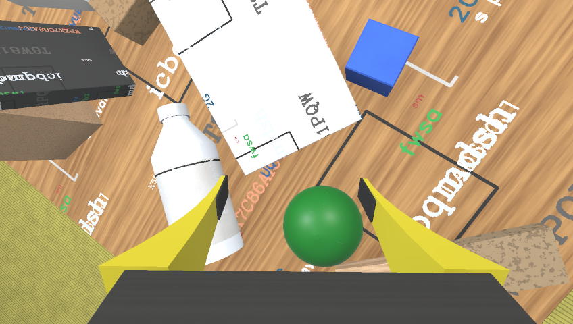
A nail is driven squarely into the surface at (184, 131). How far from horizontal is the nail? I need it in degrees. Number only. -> 35
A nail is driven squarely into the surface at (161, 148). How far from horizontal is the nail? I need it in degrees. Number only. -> 58
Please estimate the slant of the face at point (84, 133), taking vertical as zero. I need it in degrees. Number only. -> 0
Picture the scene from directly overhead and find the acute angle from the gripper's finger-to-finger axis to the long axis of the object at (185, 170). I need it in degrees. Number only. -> 72
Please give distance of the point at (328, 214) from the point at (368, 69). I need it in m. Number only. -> 0.126
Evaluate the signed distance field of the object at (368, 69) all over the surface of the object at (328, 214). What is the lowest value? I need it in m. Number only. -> 0.098
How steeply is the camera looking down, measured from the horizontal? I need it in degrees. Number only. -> 76
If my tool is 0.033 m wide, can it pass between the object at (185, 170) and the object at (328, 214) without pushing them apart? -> yep
